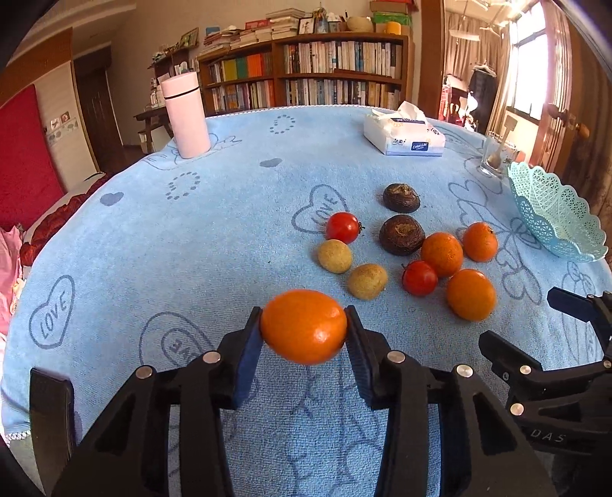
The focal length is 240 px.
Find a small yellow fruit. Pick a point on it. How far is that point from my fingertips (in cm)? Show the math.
Where the fingertips would meet: pixel (303, 313), depth ≈ 13.1 cm
Small yellow fruit: pixel (334, 254), depth ≈ 17.5 cm
Forward = object depth − fingertip depth = 17.5 − 13.1 = 4.4 cm
Right of the fingertips ≈ 2.4 cm
Down from the fingertips ≈ -3.3 cm
Total distance = √(forward² + right² + down²) = √(4.4² + 2.4² + (-3.3)²) = 6.0 cm
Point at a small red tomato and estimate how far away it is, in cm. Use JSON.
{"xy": [419, 278], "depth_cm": 15.8}
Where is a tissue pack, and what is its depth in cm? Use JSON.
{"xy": [404, 132], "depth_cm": 31.3}
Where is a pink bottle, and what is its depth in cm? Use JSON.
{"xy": [181, 90], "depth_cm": 27.5}
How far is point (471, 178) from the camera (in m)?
0.290
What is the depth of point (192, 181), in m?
0.281
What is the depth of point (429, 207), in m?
0.244
